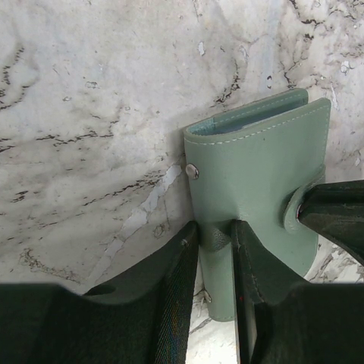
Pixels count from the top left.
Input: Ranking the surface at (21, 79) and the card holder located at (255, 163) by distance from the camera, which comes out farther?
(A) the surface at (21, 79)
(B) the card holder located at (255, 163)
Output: B
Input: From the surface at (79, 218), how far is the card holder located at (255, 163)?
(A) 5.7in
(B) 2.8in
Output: B
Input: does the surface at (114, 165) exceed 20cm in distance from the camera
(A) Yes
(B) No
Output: B
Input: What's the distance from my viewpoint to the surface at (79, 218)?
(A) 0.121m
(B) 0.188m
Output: A
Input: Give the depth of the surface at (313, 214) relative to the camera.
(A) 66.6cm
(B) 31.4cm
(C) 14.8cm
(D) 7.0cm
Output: C
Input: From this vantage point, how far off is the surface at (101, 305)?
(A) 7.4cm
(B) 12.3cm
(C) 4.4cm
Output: C
